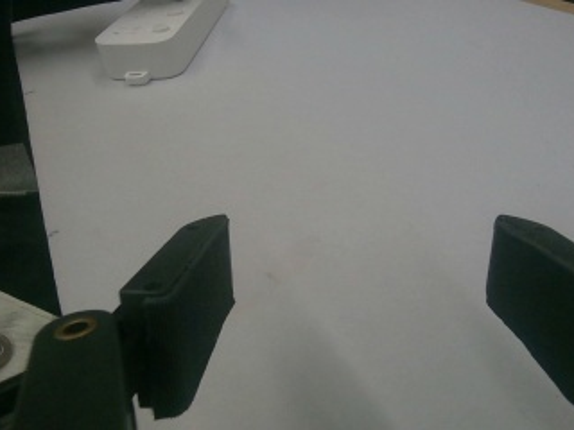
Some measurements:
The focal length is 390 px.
the power strip at pixel column 160, row 27 observed depth	34.7 cm
depth at the spot at column 456, row 206	20.5 cm
depth separation the spot at column 221, row 262 to the spot at column 408, row 81	21.7 cm
camera distance the spot at column 42, row 189 minus the spot at column 542, row 217	5.2 cm
closer: the spot at column 555, row 77 or the spot at column 434, row 142	the spot at column 434, row 142
distance between the power strip at pixel column 160, row 27 and the spot at column 555, row 77	33.6 cm
